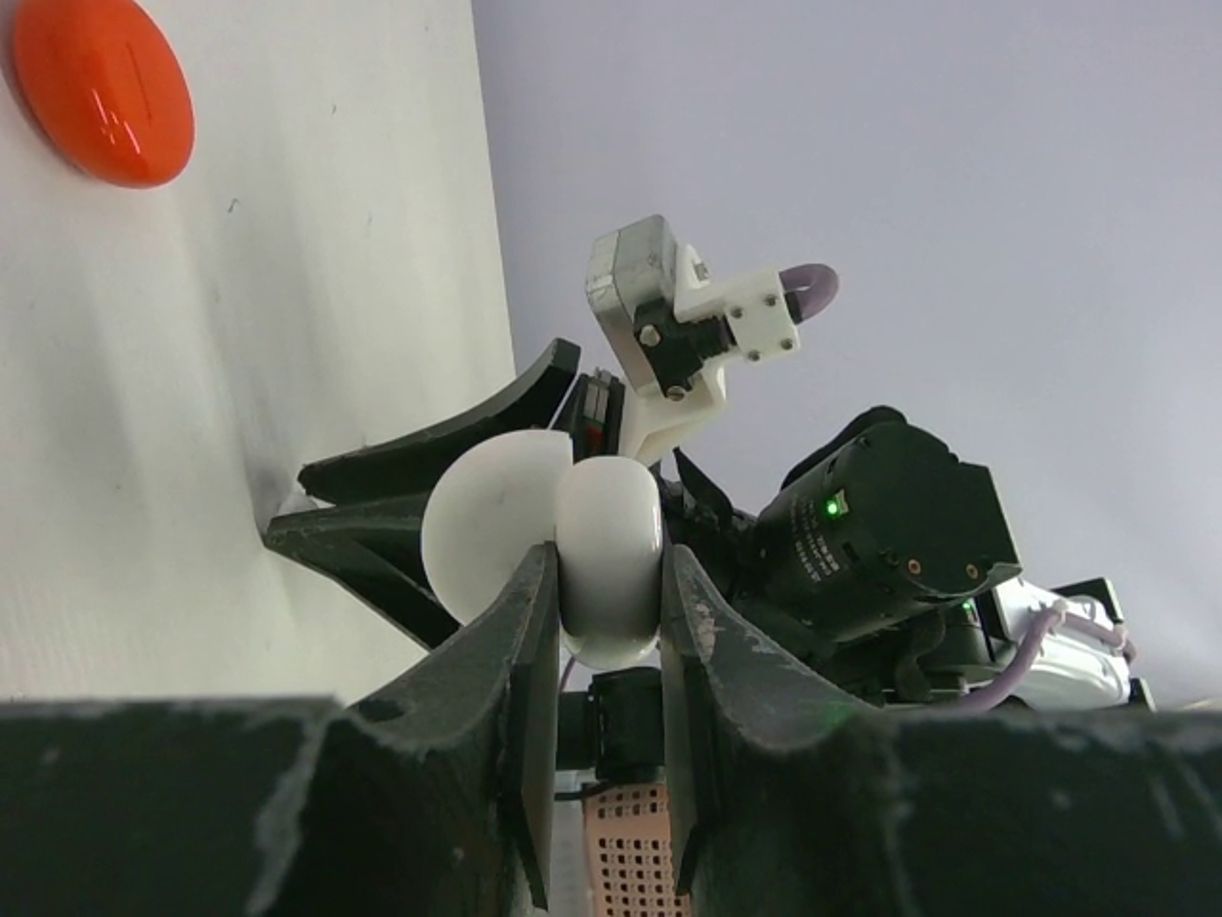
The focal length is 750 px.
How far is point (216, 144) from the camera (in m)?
0.256
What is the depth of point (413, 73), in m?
0.500
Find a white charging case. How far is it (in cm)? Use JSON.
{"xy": [611, 514], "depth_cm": 12.9}
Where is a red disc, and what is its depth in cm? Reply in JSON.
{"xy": [98, 86], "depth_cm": 17.7}
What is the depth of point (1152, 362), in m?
0.831
